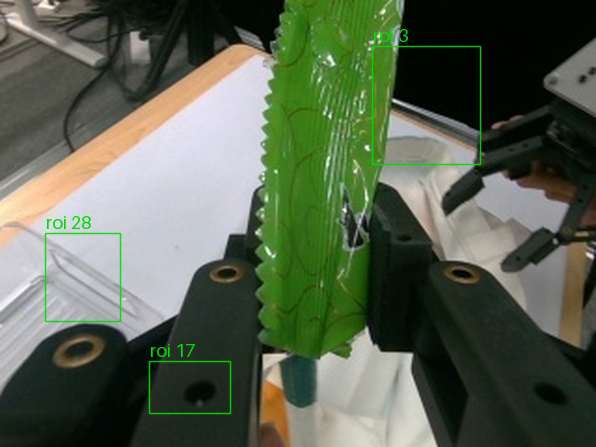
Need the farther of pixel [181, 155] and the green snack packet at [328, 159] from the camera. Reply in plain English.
Checking pixel [181, 155] against the green snack packet at [328, 159], the farther from the camera turns out to be pixel [181, 155].
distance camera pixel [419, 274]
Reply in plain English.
Pixel [419, 274] lies at roughly 81 mm from the camera.
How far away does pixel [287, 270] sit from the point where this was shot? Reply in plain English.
Measured from the camera, pixel [287, 270] is 75 mm away.
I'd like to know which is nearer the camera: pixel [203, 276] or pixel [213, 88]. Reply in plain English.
From the camera's viewpoint, the closer of pixel [203, 276] and pixel [213, 88] is pixel [203, 276].
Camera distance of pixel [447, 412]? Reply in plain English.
The distance from the camera to pixel [447, 412] is 70 mm.
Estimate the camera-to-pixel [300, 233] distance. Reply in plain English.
From where the picture was taken, pixel [300, 233] is about 76 mm away.
